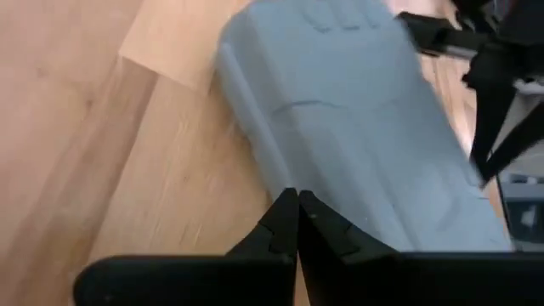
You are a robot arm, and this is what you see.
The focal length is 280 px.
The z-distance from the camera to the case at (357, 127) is 14.5 centimetres.
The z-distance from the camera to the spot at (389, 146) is 15.2 centimetres.
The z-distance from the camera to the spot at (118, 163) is 11.8 centimetres.
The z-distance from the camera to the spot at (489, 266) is 3.5 centimetres.
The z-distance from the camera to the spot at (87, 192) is 10.8 centimetres.
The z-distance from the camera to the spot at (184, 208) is 12.7 centimetres.
